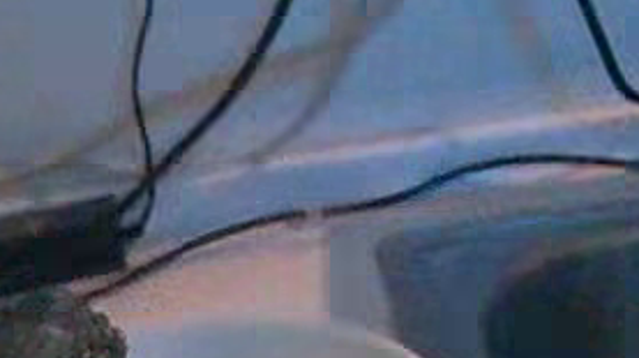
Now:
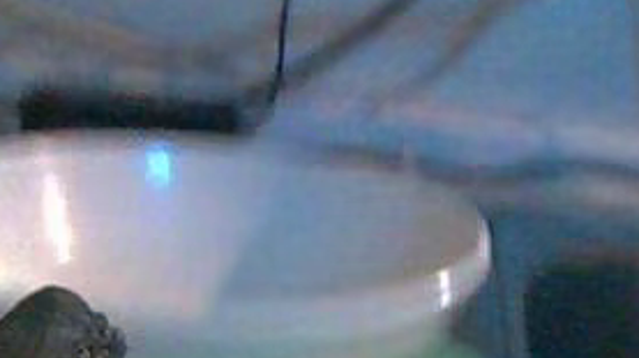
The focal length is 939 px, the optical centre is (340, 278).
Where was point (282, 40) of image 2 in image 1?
[142, 124]
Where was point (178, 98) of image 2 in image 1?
[51, 219]
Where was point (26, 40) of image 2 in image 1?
out of view
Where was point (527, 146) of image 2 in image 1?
[429, 158]
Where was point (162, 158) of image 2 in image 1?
out of view
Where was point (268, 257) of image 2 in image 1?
out of view
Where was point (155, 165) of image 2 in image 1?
out of view
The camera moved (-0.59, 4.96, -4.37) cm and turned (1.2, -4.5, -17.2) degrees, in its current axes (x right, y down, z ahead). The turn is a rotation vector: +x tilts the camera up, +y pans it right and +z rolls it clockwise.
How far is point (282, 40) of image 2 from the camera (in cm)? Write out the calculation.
Match in image 1: (142, 124)
Lens distortion: small
Corrected for the turn = (142, 124) rotated by (-1.2, 4.5, 17.2) degrees = (268, 106)
Shift in y = 106 - 40 = 66 px
Pixels from centre = 106 - 278 = -172 px
Depth = (focal length * move down - pixels from centre * move ahead) / shift = (939 * 4.96 - (-172) * (-4.37)) / 66 = (4657.44 - 751.64) / 66 = 3905.8 / 66 = 59.2 cm
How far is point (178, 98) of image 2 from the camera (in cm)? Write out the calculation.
Match in image 1: (51, 219)
Lens distortion: small
Corrected for the turn = (51, 219) rotated by (-1.2, 4.5, 17.2) degrees = (156, 169)
Shift in y = 169 - 98 = 71 px
Pixels from centre = 169 - 278 = -109 px
Depth = (focal length * move down - pixels from centre * move ahead) / shift = (939 * 4.96 - (-109) * (-4.37)) / 71 = (4657.44 - 476.33) / 71 = 4181.11 / 71 = 58.9 cm
